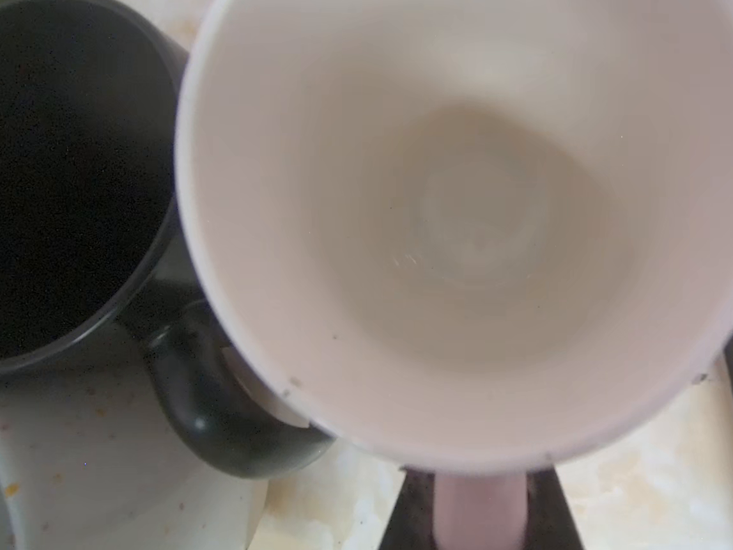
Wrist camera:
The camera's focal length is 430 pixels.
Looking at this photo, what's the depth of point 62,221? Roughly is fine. 16 cm
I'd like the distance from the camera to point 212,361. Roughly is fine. 11 cm
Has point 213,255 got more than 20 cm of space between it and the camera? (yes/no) no
